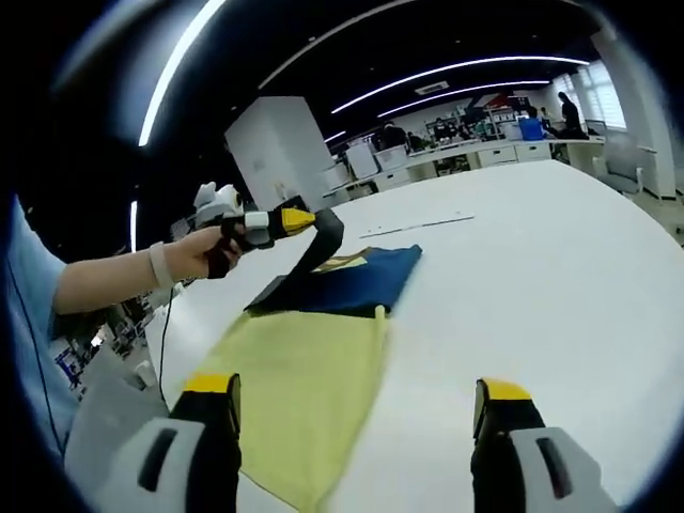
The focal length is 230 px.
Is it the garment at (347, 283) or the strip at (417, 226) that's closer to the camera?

garment

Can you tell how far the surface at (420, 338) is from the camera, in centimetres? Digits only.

21.7

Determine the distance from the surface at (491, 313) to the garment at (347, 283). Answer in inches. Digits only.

8.7

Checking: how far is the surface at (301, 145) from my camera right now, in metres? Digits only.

2.747

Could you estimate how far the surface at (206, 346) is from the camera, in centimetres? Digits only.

39.3

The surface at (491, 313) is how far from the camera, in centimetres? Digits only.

19.8

